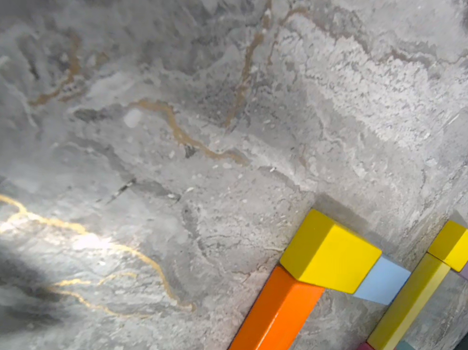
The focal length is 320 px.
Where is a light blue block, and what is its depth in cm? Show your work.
Location: (388, 277)
Edge pixels: (370, 300), (396, 264)
Apparent size = sqrt((396 - 370)^2 + (300 - 264)^2) = 44 px
Real size ≈ 2.7 cm
Depth = focal length * real size / apparent size = 320 * 2.7 / 44 = 19.6 cm
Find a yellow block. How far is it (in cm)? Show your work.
Location: (330, 258)
Edge pixels: (313, 284), (347, 230)
Apparent size = sqrt((347 - 313)^2 + (284 - 230)^2) = 64 px
Real size ≈ 2.9 cm
Depth = focal length * real size / apparent size = 320 * 2.9 / 64 = 14.5 cm
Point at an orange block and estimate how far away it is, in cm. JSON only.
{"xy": [283, 306], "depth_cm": 15.1}
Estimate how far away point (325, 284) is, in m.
0.161
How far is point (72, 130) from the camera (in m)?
0.082
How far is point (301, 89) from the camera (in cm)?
11.6
